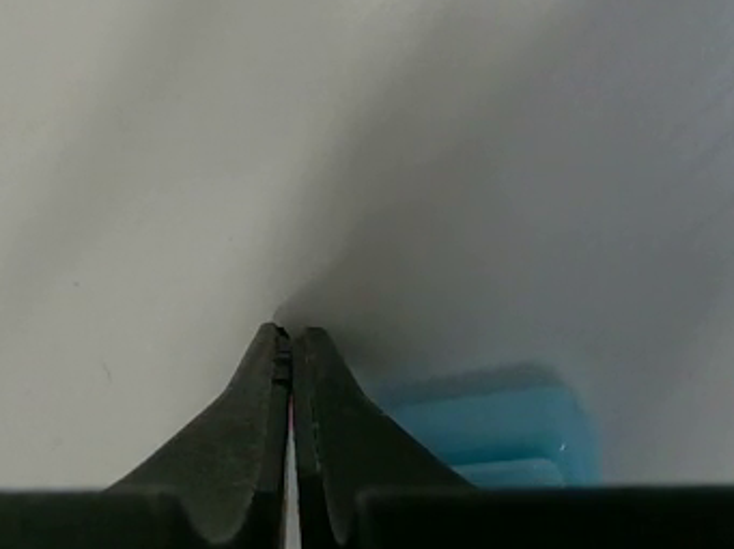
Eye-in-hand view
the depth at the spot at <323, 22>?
12.2 centimeters.
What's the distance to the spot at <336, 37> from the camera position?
12.3 centimeters.
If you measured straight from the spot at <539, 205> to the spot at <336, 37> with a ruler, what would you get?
3.9 centimeters.
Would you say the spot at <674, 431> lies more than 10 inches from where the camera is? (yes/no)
No.
